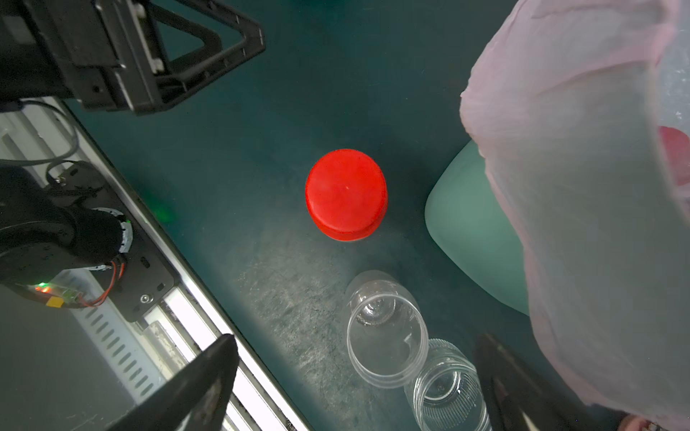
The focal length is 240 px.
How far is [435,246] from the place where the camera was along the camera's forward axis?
324 mm

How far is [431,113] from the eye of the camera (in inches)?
13.68

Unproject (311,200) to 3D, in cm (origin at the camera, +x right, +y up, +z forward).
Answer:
(-3.3, 0.7, 19.0)

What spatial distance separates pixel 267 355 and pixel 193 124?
0.305 m

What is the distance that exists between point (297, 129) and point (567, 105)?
0.990 feet

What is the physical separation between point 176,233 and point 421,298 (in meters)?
0.329

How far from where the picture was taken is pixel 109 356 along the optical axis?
0.949 feet

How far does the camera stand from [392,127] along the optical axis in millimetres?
343

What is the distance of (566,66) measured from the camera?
3.71 inches

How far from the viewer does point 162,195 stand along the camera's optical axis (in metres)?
0.321

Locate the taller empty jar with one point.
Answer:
[385, 328]

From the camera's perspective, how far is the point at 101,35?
121 mm

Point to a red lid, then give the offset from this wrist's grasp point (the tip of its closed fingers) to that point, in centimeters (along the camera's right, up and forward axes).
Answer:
[347, 194], offset (-0.5, 6.2, 9.7)

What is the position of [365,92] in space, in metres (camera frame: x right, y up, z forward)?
(0.018, 0.157, 0.349)

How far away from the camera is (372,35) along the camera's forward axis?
360 millimetres

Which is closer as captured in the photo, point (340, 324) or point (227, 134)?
point (340, 324)

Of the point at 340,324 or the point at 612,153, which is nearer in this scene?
the point at 612,153

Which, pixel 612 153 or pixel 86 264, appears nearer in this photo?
pixel 612 153
